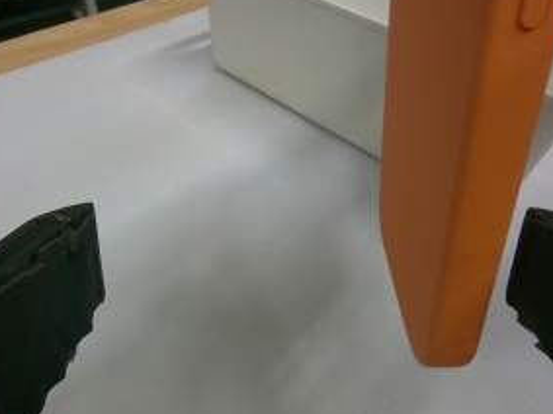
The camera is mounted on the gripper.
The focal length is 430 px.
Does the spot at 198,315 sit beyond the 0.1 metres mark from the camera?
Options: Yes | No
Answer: Yes
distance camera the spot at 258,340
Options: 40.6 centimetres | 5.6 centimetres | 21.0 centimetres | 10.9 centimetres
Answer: 21.0 centimetres
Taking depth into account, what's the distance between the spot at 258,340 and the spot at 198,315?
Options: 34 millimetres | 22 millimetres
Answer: 34 millimetres
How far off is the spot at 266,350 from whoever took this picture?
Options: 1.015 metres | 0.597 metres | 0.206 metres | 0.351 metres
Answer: 0.206 metres
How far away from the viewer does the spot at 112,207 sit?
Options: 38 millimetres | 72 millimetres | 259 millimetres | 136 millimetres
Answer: 259 millimetres
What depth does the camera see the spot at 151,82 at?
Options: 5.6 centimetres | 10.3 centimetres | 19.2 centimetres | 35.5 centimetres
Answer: 35.5 centimetres
